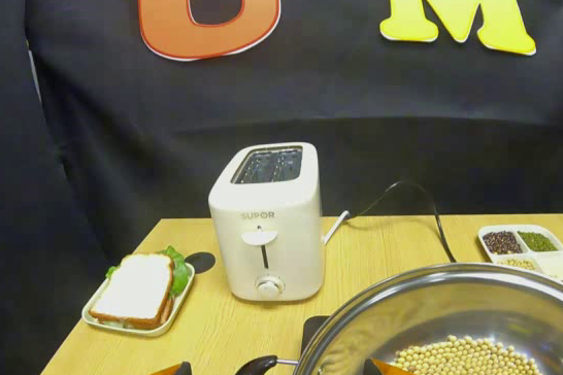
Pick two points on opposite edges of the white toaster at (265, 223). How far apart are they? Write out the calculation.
Actual span ≈ 11.7 cm
Opposite edges: (215, 226), (321, 220)
Span in pixels = √((321 − 215)² + (226 − 220)²) = 106 px
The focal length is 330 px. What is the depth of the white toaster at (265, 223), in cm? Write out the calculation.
Distance = focal length × actual span ÷ span in pixels = 330 × 11.7 ÷ 106 = 36.4 cm
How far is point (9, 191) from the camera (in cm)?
48.5
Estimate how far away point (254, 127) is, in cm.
58.0
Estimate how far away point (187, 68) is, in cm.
52.6
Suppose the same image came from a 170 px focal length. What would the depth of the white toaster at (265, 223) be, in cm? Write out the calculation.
Distance = focal length × actual span ÷ span in pixels = 170 × 11.7 ÷ 106 = 18.8 cm
